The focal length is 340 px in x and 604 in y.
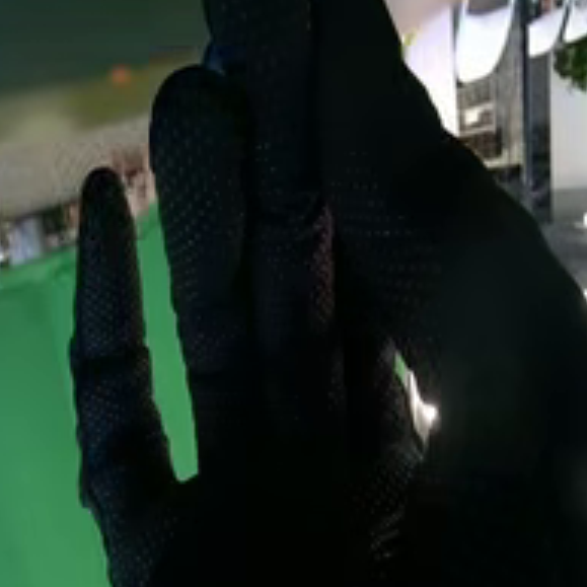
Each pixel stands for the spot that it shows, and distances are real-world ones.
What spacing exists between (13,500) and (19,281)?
0.869 feet

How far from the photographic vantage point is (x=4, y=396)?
72.1 centimetres

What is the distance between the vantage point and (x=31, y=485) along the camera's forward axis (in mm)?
754

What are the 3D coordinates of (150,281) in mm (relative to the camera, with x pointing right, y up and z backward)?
(-353, 17, -852)

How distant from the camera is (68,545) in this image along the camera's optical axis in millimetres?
797

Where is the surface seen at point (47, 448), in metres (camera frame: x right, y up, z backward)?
(-0.544, -0.193, -0.763)

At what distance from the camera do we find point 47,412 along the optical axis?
758 millimetres

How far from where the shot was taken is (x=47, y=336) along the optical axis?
753 mm

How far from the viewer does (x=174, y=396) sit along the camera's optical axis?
889 millimetres

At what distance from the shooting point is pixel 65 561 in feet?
2.61

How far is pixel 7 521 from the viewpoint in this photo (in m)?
0.74

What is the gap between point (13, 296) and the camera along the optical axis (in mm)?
720

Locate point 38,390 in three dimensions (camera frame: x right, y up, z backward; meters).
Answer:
(-0.554, -0.119, -0.748)
